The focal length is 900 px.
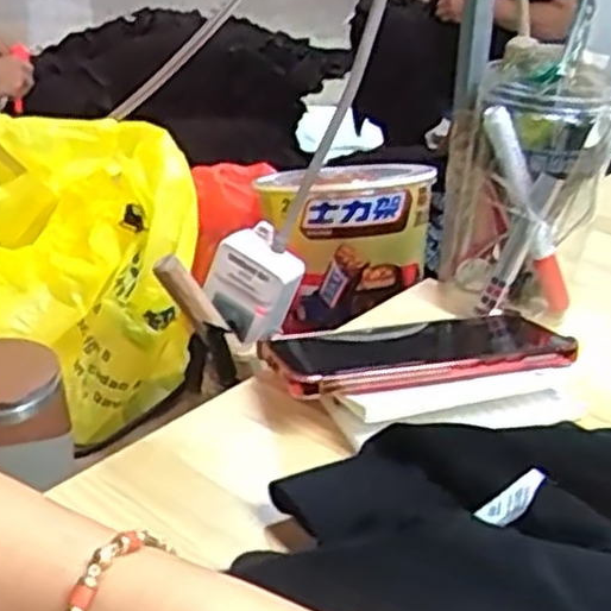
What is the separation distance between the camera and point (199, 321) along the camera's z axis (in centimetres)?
60.5

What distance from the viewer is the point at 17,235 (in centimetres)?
74.1

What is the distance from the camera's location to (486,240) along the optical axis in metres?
0.60

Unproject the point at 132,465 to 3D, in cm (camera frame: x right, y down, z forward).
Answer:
(-8.6, 7.9, 44.2)

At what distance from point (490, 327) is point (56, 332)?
337mm

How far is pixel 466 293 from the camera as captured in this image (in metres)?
0.62

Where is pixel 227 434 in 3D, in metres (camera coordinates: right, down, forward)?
(-0.041, 0.067, 0.468)

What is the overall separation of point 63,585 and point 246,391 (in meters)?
0.27

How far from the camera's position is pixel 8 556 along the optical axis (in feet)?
0.83

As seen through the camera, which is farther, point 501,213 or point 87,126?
point 87,126

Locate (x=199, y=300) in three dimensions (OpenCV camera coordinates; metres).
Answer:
(-0.071, -0.003, 0.600)

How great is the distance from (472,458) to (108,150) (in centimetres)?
41.2

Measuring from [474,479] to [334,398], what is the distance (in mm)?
109

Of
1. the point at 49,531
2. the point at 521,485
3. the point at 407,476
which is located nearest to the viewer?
the point at 49,531

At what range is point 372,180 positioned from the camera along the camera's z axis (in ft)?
2.31

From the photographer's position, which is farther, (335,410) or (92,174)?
(92,174)

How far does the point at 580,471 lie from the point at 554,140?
0.760 feet

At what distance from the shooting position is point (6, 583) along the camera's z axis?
0.25 meters

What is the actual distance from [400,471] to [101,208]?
386mm

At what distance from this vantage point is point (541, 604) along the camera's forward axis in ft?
0.84

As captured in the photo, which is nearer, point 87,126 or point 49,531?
point 49,531

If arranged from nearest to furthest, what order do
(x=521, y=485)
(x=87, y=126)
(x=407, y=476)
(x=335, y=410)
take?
(x=521, y=485)
(x=407, y=476)
(x=335, y=410)
(x=87, y=126)

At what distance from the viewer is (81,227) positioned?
710 millimetres
